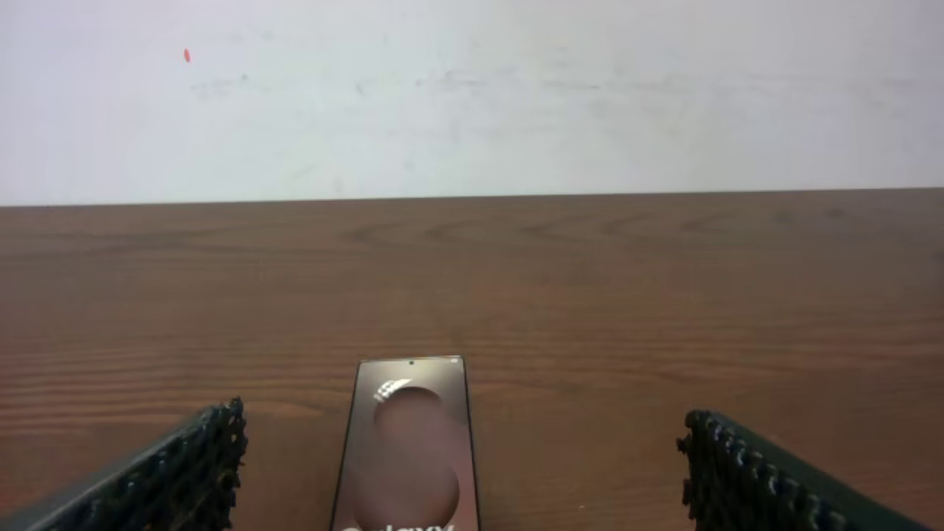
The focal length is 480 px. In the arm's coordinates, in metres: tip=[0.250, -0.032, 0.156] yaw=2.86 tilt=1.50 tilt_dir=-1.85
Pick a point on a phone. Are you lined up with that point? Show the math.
Phone: at (409, 453)
Going straight down, the gripper lands: below the picture
Offset right in the picture ≈ -0.032 m
Offset up in the picture ≈ 0.128 m
Picture right, in the arm's axes = (cos(yaw), sin(yaw)) = (cos(2.86), sin(2.86)) = (-0.961, 0.278)
Picture up, in the arm's axes = (-sin(yaw), cos(yaw)) = (-0.278, -0.961)
Move = offset right × picture right + offset up × picture up = -0.032 × (-0.961, 0.278) + 0.128 × (-0.278, -0.961) = (-0.005, -0.132) m
Target = tip + move = (0.250, -0.032) + (-0.005, -0.132) = (0.245, -0.164) m
Length of the move = √((-0.005)² + (-0.132)²) = 0.132 m
Lined up (within 0.02 m)? 0.132 ≥ 0.02, so no
